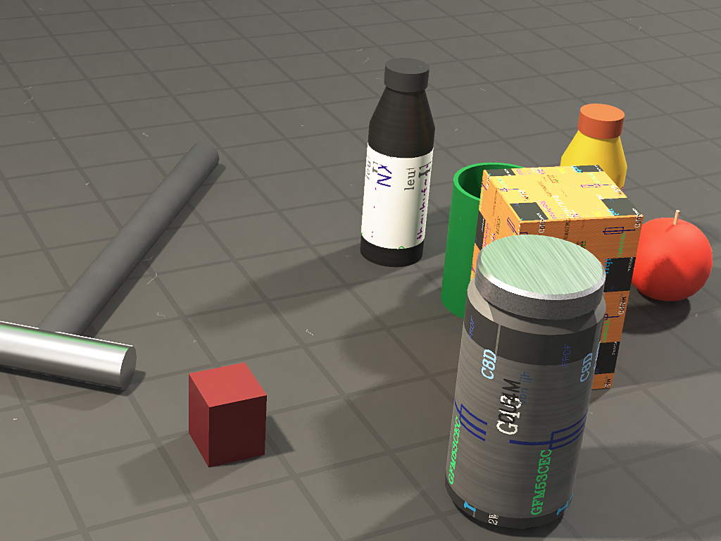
### Work out how far the jar at (524, 380) is from the hammer at (98, 287). (Unit: cm)
32.3 centimetres.

### Estimate how far from the lens the block at (227, 414) is. (Unit: cm)
73.5 centimetres.

### What's the depth to the spot at pixel (592, 222) in cm?
77.6 centimetres.

### Can you tell how far the bottle at (398, 168) is from the camera in cm?
92.0 centimetres.

### What's the distance from my viewpoint to the hammer at (98, 287) in cm?
86.4 centimetres.

### Farther one, the spot at pixel (72, 267) or the jar at (524, 380)?
The spot at pixel (72, 267).

### i need the depth for the spot at pixel (663, 292)
(Unit: cm)
91.9 centimetres.

### Please tell me whether the spot at pixel (600, 485) or the spot at pixel (555, 332) is farther from the camera.
The spot at pixel (600, 485).

